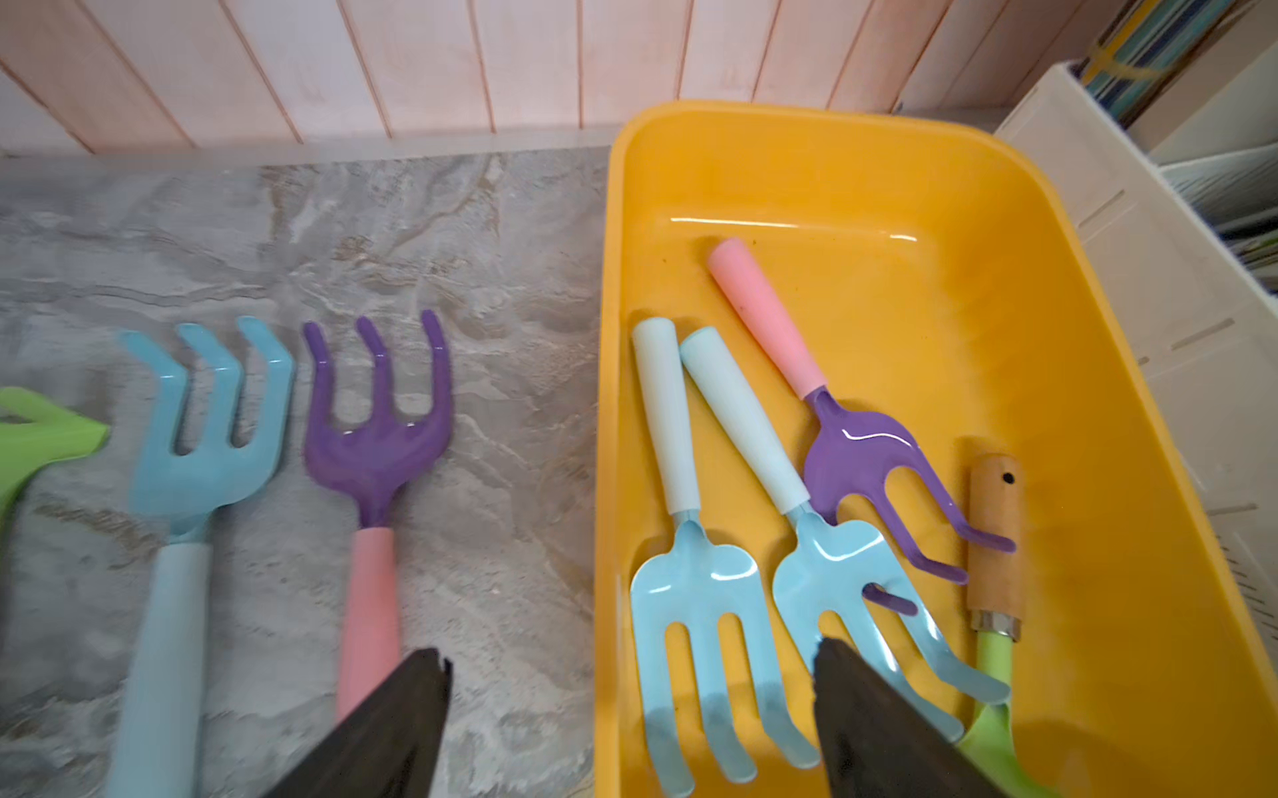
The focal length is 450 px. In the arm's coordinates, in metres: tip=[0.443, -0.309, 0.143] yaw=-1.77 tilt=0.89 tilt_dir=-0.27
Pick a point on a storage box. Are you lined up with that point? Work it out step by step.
Storage box: pixel (934, 332)
Spot straight below the gripper: (604, 639)
Offset right in the image ≈ 0.199 m
Offset up in the image ≈ 0.158 m
Image right, in the arm's axes = (cos(yaw), sin(yaw)) = (cos(-1.77), sin(-1.77)) = (-0.198, -0.980)
Image up, in the arm's axes = (-sin(yaw), cos(yaw)) = (0.980, -0.198)
Move = offset right · image right + offset up · image up = 0.199 · (-0.198, -0.980) + 0.158 · (0.980, -0.198) = (0.115, -0.226) m
New position = tip + move = (0.443, -0.309) + (0.115, -0.226) = (0.558, -0.535) m
Length of the move = √(0.115² + (-0.226)²) = 0.254 m
Lined up (within 0.02 m)? 0.254 ≥ 0.02, so no
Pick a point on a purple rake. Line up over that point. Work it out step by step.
Purple rake: pixel (857, 455)
Spot straight below the gripper: (604, 639)
Offset right in the image ≈ 0.129 m
Offset up in the image ≈ 0.080 m
Image right, in the arm's axes = (cos(yaw), sin(yaw)) = (cos(-1.77), sin(-1.77)) = (-0.198, -0.980)
Image up, in the arm's axes = (-sin(yaw), cos(yaw)) = (0.980, -0.198)
Move = offset right · image right + offset up · image up = 0.129 · (-0.198, -0.980) + 0.080 · (0.980, -0.198) = (0.053, -0.142) m
New position = tip + move = (0.443, -0.309) + (0.053, -0.142) = (0.496, -0.451) m
Length of the move = √(0.053² + (-0.142)²) = 0.152 m
Lined up before moving (within 0.02 m)? 0.152 ≥ 0.02, so no
